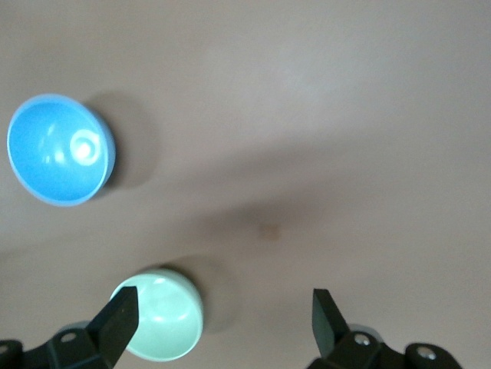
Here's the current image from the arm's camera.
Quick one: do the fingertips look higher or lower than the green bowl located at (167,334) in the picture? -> higher
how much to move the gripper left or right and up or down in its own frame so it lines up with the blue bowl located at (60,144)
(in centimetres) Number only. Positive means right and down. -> [-24.1, -8.8]
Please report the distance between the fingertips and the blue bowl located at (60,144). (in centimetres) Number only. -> 35.8
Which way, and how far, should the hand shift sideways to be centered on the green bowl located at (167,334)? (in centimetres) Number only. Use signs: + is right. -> -10.4
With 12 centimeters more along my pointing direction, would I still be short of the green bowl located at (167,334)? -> yes
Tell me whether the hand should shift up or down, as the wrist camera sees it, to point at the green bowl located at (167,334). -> down
